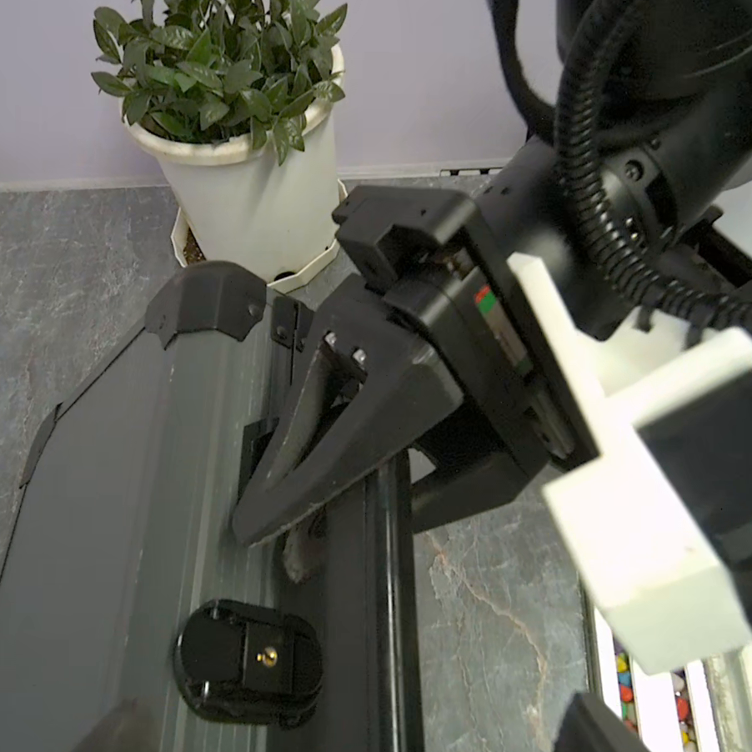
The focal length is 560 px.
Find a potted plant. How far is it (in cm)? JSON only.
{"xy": [228, 56], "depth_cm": 37.0}
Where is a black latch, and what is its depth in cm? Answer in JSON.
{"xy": [249, 664], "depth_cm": 15.0}
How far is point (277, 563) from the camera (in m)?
0.176
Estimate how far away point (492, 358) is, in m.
0.146
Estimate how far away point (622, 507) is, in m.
0.100
